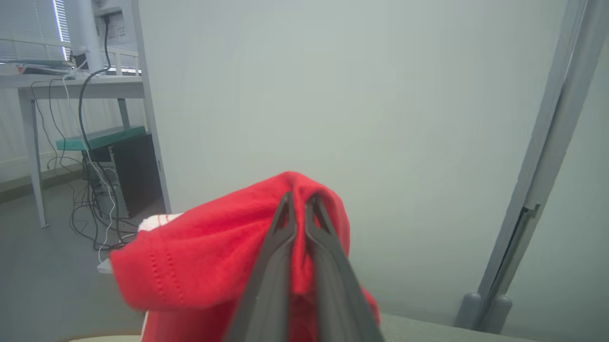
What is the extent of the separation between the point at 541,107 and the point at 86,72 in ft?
4.22

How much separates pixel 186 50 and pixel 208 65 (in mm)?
68

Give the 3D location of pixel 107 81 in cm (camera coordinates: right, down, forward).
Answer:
(-61.1, -31.1, 69.0)

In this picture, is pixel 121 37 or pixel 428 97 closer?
pixel 428 97

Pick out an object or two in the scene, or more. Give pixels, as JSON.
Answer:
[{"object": "garment", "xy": [209, 257]}]

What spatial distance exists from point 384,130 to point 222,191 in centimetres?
49.0

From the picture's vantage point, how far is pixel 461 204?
54.0 cm

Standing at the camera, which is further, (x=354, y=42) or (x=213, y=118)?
(x=213, y=118)

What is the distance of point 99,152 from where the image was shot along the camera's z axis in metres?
1.10

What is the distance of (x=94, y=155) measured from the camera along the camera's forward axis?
1.11 m

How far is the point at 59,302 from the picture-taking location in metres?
0.78

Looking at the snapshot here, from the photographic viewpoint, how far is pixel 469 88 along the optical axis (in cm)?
47.0

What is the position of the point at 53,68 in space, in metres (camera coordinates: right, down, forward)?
(-0.954, -0.432, 0.817)

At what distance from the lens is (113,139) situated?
1.14 m

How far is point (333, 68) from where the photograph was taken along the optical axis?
52.4 centimetres

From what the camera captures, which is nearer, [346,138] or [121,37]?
[346,138]

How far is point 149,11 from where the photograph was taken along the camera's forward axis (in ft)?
1.87

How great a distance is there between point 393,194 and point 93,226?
1549mm
